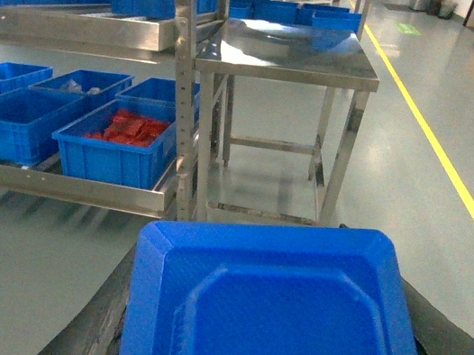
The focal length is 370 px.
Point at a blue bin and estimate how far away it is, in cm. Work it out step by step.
Location: (241, 295)
Endpoints: (130, 293), (403, 293)
Size in the image = 403 - 130 = 273 px
Physical size: about 5.1 cm
Depth = focal length * physical size / size in the image = 370 * 5.1 / 273 = 6.9 cm
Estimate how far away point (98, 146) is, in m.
1.180
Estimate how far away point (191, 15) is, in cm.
100.3
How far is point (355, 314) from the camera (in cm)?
6.2
